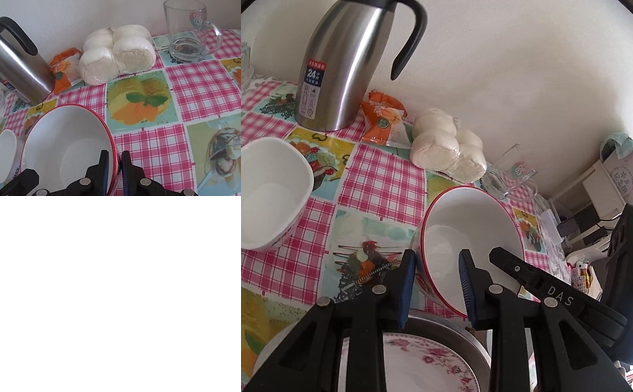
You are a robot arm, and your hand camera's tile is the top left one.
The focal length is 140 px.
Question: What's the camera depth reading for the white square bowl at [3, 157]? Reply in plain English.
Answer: From the viewpoint of this photo, the white square bowl at [3, 157] is 20.7 cm away.

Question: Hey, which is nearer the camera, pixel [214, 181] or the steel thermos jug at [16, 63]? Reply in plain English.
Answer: Comparing pixel [214, 181] and the steel thermos jug at [16, 63], the smaller distance from the camera belongs to pixel [214, 181].

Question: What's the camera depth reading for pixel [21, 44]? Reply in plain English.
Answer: The camera sees pixel [21, 44] at a depth of 21.9 cm.

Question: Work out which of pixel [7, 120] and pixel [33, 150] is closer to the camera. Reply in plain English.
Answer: Of pixel [7, 120] and pixel [33, 150], the shallower in depth is pixel [33, 150].

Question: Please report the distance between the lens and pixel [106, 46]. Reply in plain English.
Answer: Looking through the camera, pixel [106, 46] is about 25.2 cm away.

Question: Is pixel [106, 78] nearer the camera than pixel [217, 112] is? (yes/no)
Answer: no

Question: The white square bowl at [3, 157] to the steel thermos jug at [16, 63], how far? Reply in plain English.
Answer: From the white square bowl at [3, 157] to the steel thermos jug at [16, 63] it is 21.4 cm.

